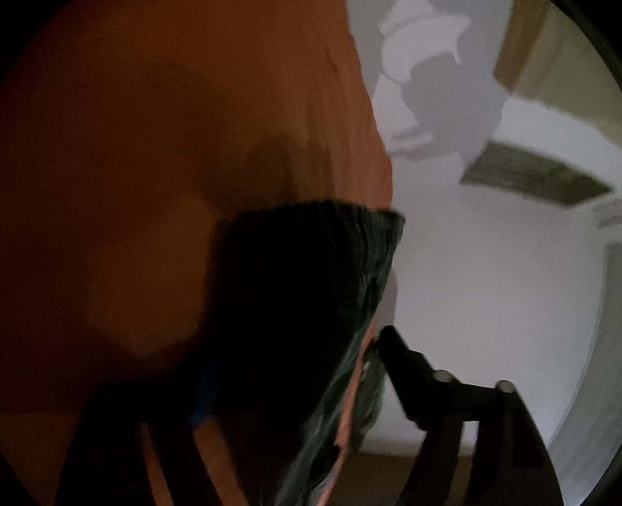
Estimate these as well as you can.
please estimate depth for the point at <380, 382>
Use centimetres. 87 cm
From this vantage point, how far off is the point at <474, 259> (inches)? 45 in
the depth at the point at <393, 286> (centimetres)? 132 cm
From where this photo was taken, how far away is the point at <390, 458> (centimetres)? 126 cm
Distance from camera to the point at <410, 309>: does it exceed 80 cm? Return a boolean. true
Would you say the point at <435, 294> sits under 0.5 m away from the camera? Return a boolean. false
